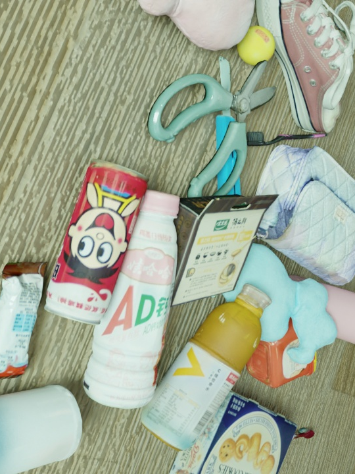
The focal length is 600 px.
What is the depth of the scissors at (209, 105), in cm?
62.7
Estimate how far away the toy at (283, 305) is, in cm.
73.2
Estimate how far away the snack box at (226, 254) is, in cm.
61.8
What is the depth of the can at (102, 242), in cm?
51.5
